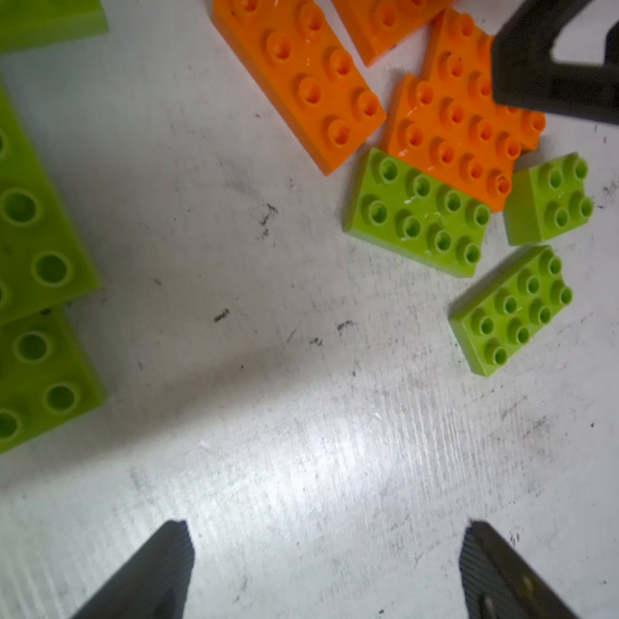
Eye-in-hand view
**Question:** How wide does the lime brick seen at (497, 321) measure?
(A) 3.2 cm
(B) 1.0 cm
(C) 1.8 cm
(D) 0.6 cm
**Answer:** A

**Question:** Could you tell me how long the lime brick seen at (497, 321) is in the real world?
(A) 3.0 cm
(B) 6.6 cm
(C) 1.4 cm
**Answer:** B

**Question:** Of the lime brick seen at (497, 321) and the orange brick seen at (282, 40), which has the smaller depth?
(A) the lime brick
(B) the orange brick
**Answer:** B

